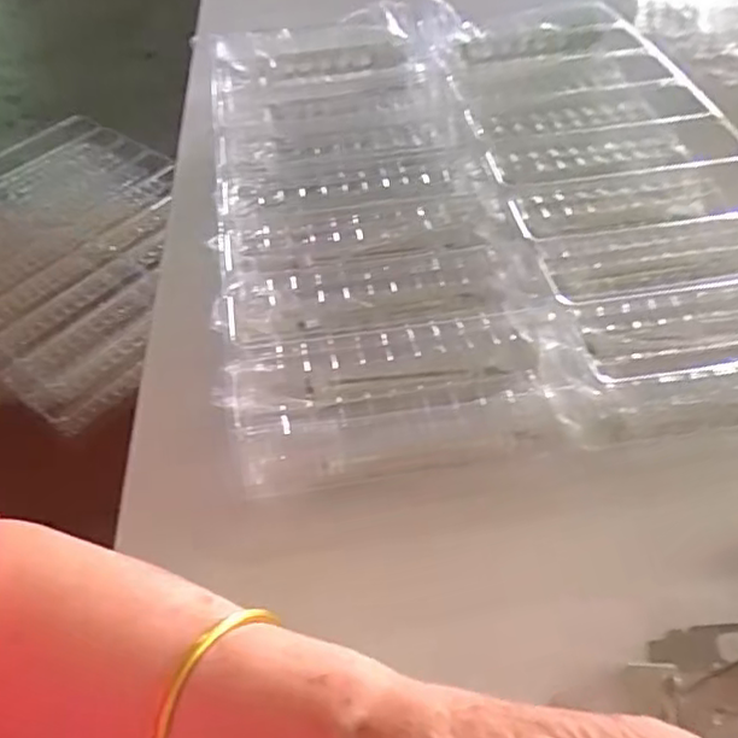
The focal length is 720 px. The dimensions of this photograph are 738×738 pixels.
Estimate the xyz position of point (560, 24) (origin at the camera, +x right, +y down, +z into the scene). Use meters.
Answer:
(0.155, -0.279, 0.580)

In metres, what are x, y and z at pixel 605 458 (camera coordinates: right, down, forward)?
(0.120, 0.046, 0.365)

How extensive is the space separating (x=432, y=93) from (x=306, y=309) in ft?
0.692

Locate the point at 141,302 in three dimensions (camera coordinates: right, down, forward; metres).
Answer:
(-0.247, -0.073, 0.784)

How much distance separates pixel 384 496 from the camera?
0.376 m

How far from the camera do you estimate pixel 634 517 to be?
0.360 meters

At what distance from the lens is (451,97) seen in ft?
1.664

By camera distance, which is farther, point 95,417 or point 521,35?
point 95,417

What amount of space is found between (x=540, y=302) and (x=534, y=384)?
0.049 meters

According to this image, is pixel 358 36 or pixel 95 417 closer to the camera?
pixel 358 36

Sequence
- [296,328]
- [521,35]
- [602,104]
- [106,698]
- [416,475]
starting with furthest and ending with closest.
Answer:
1. [521,35]
2. [602,104]
3. [296,328]
4. [416,475]
5. [106,698]

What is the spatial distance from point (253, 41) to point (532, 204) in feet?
0.889

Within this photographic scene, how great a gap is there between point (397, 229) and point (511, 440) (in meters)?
0.157

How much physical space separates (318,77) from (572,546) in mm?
397

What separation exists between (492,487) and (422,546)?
4.7 centimetres

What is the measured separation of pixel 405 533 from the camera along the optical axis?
371mm

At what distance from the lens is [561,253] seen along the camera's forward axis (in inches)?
16.14

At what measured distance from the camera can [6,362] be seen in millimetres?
739

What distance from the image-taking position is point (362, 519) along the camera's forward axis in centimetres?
37.4

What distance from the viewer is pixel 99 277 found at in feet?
2.667

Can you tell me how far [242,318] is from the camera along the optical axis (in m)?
0.412

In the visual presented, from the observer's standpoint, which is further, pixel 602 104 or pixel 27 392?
pixel 27 392

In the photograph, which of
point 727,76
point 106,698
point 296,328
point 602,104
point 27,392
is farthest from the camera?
point 27,392
